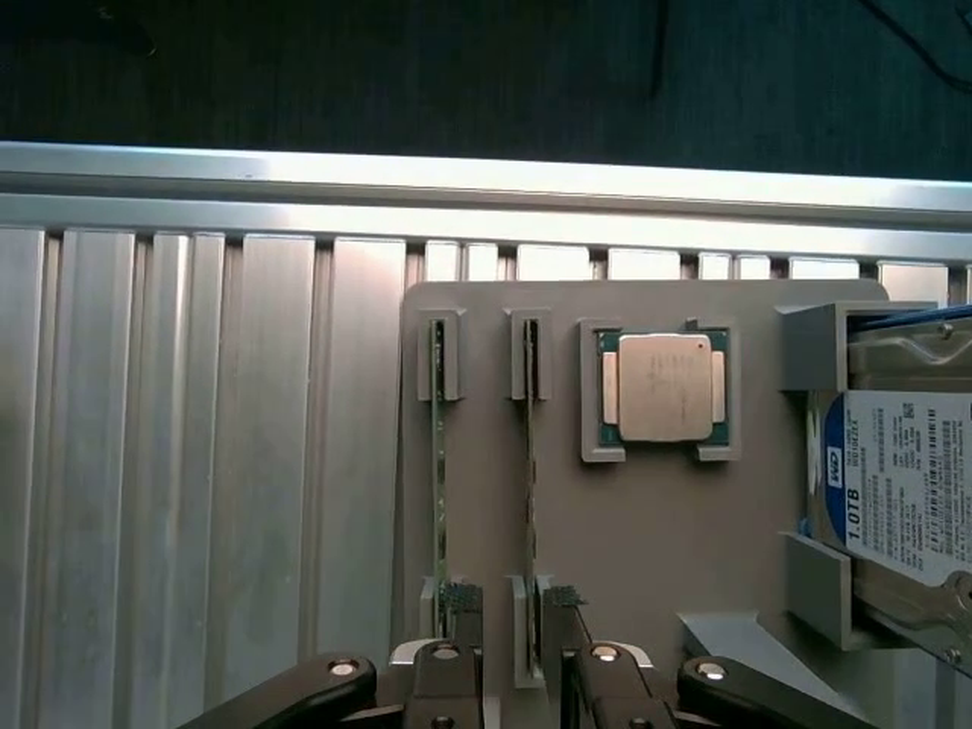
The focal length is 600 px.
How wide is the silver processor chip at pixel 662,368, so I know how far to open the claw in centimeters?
Roughly 4 centimetres.
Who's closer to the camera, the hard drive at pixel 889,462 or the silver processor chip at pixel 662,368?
The hard drive.
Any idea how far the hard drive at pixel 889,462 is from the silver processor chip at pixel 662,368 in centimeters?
Roughly 8 centimetres.
